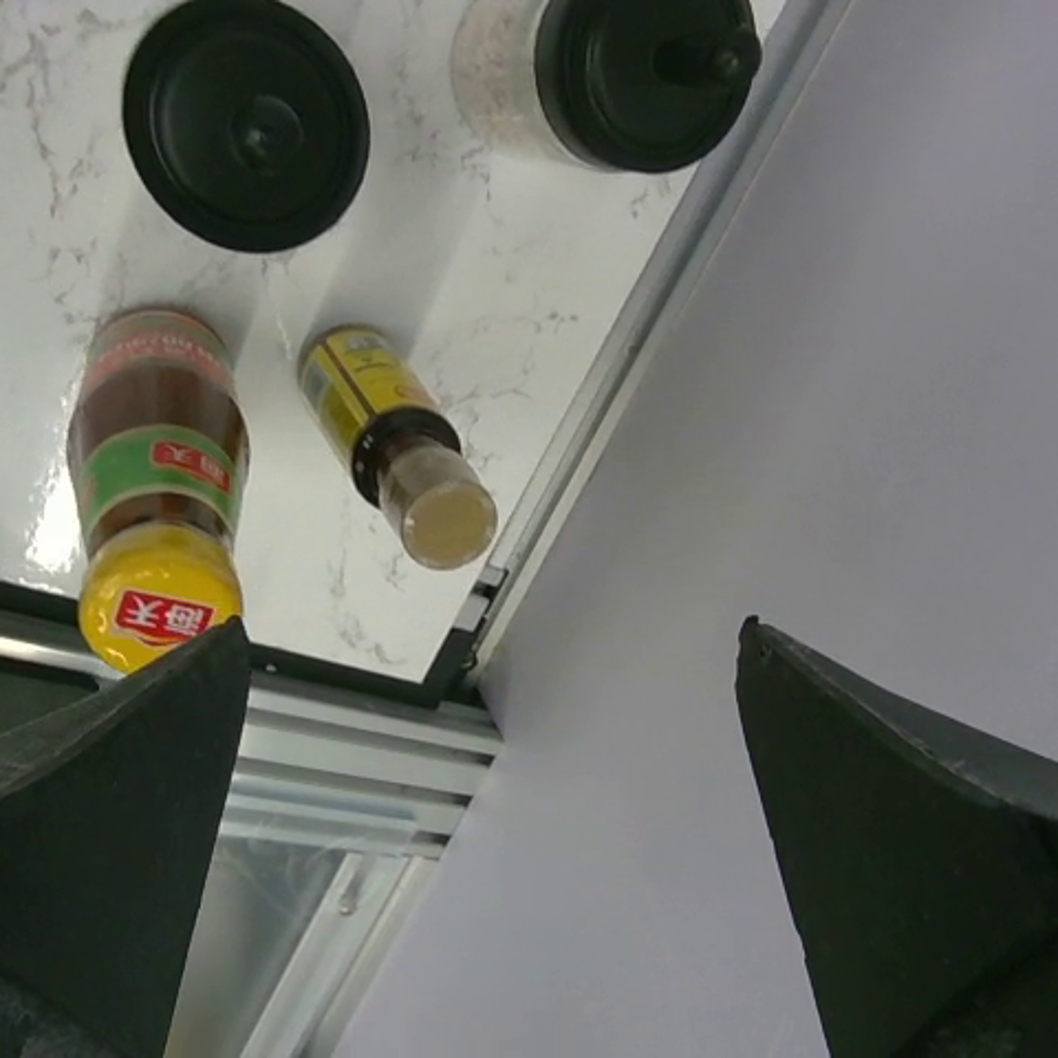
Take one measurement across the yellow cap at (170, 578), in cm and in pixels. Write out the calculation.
Real span: about 3.3 cm
Edge pixels: (80, 628), (223, 549)
Apparent span = sqrt((223 - 80)^2 + (628 - 549)^2) = 163 px
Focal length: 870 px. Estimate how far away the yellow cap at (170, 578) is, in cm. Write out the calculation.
Distance from the camera = focal length * real span / apparent span = 870 * 3.3 / 163 = 17.6 cm
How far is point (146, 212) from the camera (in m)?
0.314
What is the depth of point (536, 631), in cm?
49.0
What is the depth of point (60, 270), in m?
0.313
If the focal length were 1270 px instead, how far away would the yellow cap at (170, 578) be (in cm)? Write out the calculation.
Distance from the camera = focal length * real span / apparent span = 1270 * 3.3 / 163 = 25.7 cm
